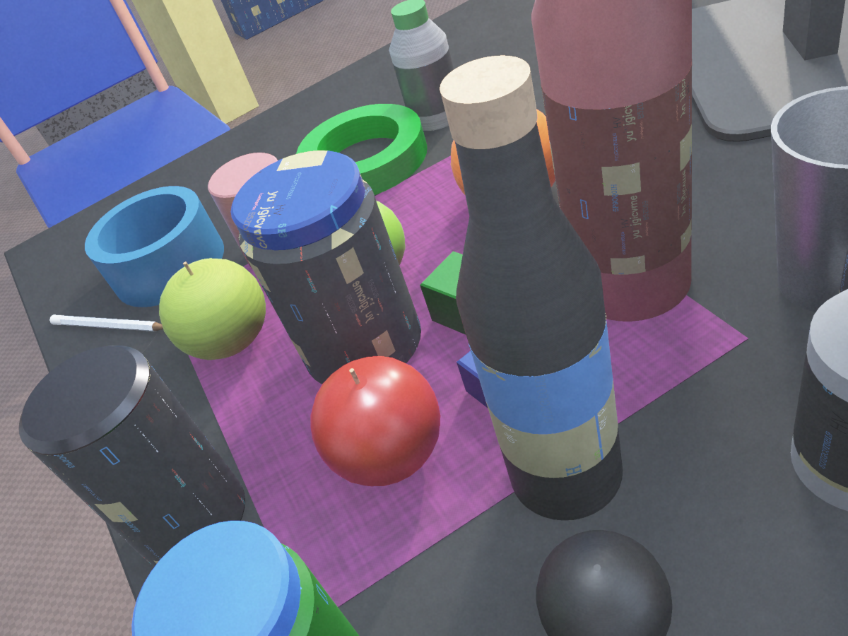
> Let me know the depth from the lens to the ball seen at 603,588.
0.294m
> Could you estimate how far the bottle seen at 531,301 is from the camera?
0.278m
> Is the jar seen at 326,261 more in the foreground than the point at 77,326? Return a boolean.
True
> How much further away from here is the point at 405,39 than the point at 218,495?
0.230m
